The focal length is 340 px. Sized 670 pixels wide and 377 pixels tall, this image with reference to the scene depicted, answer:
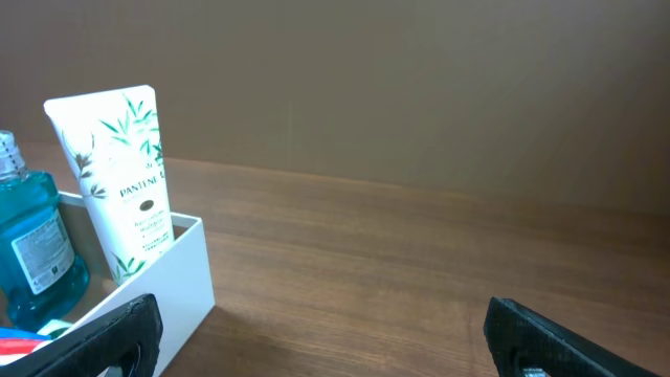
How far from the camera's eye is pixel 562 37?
0.465m

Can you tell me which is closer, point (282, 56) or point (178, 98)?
point (282, 56)

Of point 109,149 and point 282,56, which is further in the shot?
point 282,56

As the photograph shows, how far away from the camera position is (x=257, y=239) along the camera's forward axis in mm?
450

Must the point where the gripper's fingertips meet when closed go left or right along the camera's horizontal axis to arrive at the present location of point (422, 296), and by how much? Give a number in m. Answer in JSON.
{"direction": "right", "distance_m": 0.098}

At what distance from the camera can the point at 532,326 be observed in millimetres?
77

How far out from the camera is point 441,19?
0.486 m

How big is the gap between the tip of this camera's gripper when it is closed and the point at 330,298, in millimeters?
275

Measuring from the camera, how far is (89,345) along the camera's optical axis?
2.56 inches

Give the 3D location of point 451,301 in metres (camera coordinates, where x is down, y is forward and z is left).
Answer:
(0.121, 0.361, -0.128)

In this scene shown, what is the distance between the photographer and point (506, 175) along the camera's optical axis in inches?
22.35

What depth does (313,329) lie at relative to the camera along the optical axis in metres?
0.320

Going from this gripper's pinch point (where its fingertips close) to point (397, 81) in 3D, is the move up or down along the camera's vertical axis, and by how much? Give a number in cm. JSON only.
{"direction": "up", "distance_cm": 20.3}

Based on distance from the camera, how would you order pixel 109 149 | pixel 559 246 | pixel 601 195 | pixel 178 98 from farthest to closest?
pixel 178 98 > pixel 601 195 > pixel 559 246 > pixel 109 149

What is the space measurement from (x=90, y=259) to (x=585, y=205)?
0.715m

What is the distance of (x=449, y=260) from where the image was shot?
0.424 metres

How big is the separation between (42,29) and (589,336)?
95.8 centimetres

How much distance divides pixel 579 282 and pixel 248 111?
21.78 inches

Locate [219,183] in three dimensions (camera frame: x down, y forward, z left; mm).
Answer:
(-6, 597, 198)

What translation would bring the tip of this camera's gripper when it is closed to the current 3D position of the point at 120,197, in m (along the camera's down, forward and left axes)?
(-0.028, 0.147, 0.151)

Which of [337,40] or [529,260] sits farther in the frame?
[337,40]

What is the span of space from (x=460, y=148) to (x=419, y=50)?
0.561ft

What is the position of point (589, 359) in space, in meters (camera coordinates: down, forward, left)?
(0.032, 0.062, -0.047)

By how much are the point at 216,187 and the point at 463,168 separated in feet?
1.387

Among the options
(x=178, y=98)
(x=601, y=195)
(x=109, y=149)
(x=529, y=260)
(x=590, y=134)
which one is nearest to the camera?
(x=109, y=149)

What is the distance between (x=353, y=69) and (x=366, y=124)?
0.092 metres

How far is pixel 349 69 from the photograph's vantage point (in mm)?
545
